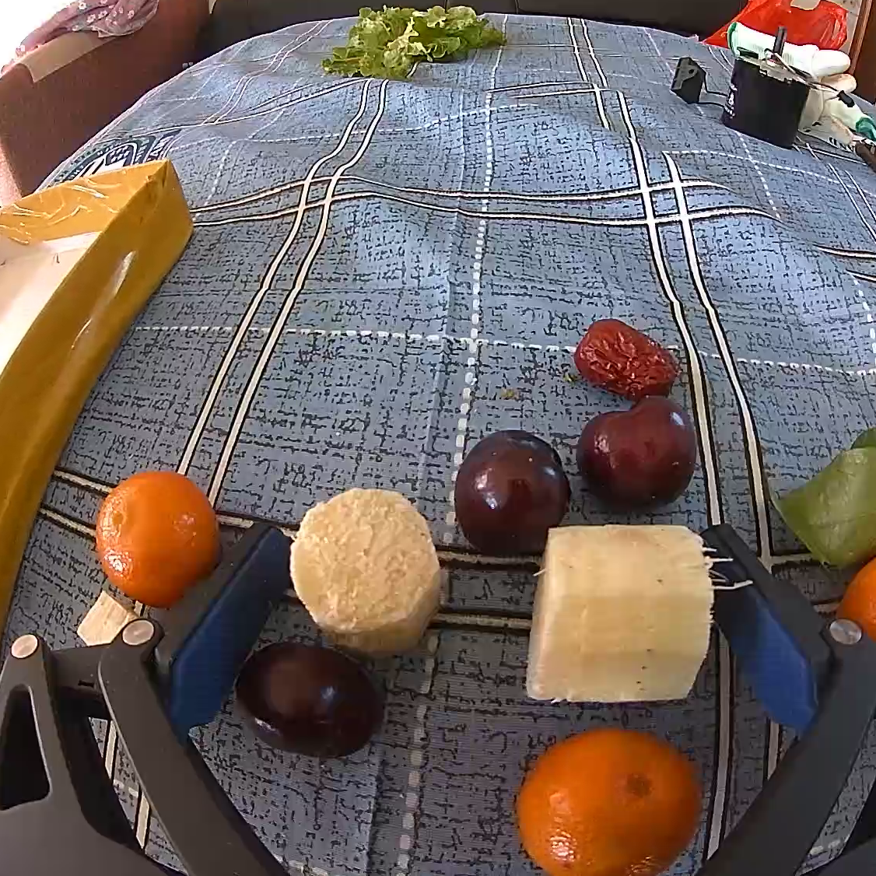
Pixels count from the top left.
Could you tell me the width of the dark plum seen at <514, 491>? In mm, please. I'd say 24 mm.
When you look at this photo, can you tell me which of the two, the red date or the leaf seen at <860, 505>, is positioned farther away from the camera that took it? Looks like the red date.
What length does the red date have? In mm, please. About 28 mm, I think.
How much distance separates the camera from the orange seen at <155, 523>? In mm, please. Roughly 85 mm from the viewpoint.
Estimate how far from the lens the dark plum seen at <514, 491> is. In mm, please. Close to 94 mm.
